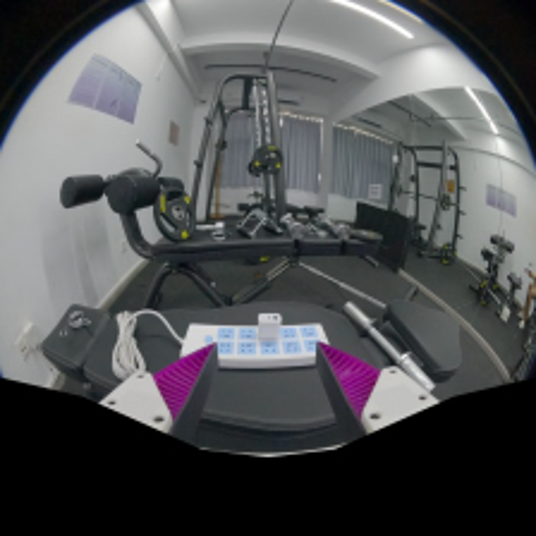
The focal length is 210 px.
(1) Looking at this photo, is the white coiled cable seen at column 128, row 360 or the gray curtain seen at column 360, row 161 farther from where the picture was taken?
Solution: The gray curtain
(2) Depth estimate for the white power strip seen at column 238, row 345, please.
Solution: 388 mm
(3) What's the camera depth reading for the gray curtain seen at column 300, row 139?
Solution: 3965 mm
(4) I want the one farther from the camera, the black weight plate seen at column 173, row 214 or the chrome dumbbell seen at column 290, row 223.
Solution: The chrome dumbbell
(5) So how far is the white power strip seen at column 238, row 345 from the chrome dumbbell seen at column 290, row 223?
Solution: 719 mm
